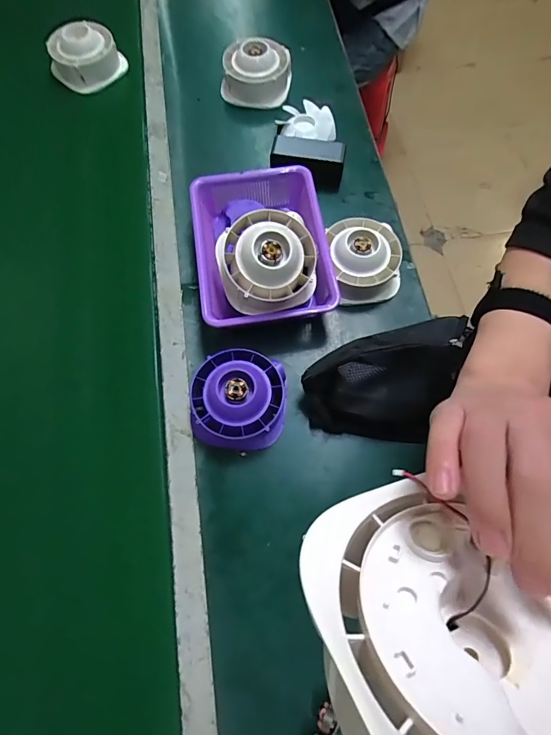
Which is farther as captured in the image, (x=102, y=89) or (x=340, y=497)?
(x=102, y=89)

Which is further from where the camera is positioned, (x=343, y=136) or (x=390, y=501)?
(x=343, y=136)

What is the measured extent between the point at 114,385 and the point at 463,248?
4.856ft

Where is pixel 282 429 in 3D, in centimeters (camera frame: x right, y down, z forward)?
(1.1, 8.9, 58.1)

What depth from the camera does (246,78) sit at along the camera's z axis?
0.781m

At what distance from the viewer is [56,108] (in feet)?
2.833

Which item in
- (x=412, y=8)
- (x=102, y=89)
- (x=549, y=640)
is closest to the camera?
(x=549, y=640)

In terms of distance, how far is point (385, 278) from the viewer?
0.617 metres

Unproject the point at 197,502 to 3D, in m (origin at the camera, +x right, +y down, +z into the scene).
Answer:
(-0.106, 0.184, 0.551)

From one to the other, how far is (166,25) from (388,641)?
1.125 meters

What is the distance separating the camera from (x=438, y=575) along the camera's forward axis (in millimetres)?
182

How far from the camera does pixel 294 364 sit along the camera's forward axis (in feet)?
2.049

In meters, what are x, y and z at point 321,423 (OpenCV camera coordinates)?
(0.064, 0.080, 0.571)

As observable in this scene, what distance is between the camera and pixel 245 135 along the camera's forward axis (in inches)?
30.81

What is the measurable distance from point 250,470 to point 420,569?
40.0 centimetres

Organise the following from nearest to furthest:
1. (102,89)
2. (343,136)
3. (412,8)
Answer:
(343,136) → (102,89) → (412,8)

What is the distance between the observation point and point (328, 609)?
162 millimetres

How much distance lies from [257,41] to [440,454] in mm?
883

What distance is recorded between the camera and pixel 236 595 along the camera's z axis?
0.511 m

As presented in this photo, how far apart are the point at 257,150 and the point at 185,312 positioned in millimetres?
358

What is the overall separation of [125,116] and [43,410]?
26.38 inches

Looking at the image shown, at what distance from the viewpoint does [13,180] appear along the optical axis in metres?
0.982

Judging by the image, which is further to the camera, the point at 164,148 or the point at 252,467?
the point at 164,148
